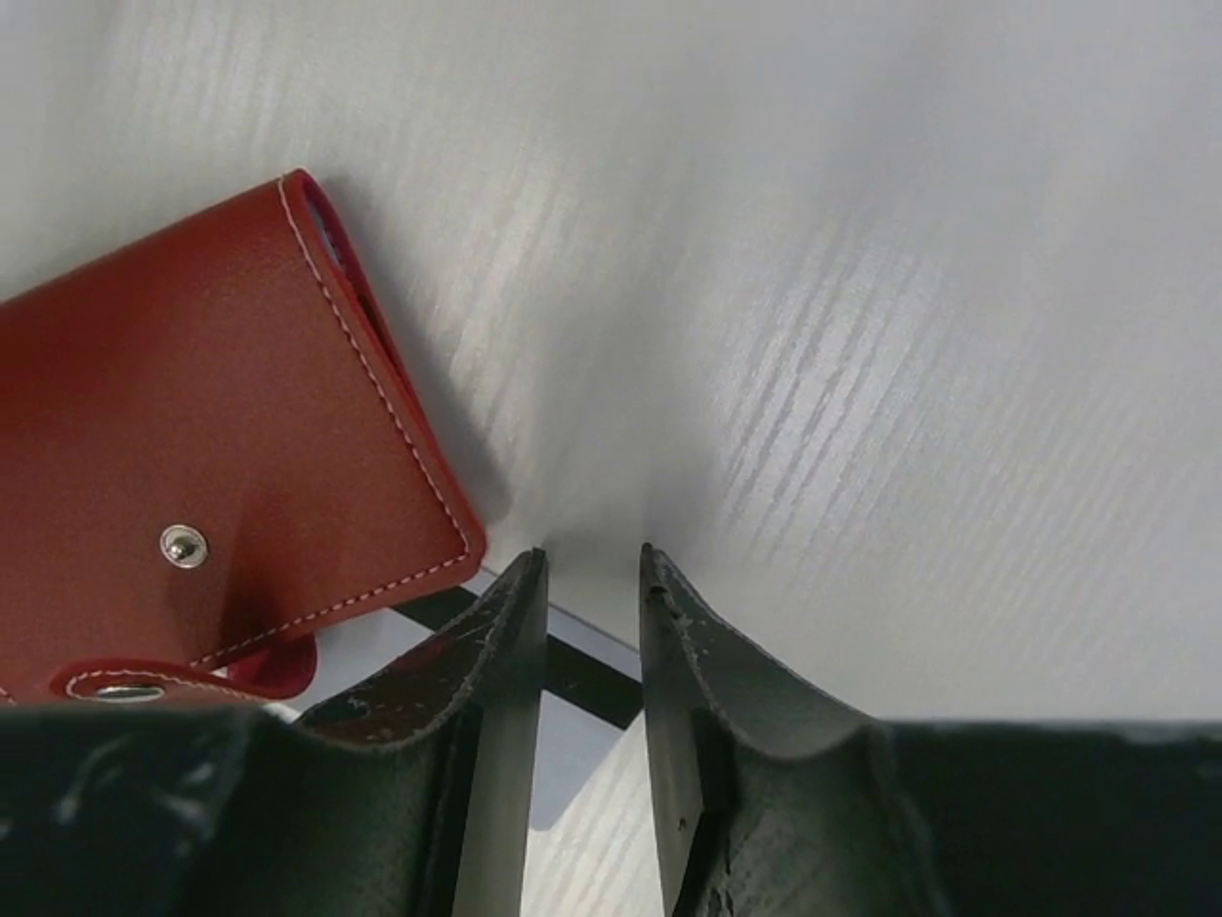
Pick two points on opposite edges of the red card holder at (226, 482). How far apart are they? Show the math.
Actual size ≈ 8.4 cm
Edges: (82, 269), (278, 696)
Size in the image = √((278 − 82)² + (696 − 269)²) = 470 px
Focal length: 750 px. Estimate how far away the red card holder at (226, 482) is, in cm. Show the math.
Distance = focal length × actual size / size in the image = 750 × 8.4 / 470 = 13.4 cm
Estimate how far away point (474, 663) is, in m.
0.088
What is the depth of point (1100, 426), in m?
0.139
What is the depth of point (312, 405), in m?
0.129
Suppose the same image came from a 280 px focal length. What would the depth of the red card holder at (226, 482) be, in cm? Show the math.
Distance = focal length × actual size / size in the image = 280 × 8.4 / 470 = 5.0 cm
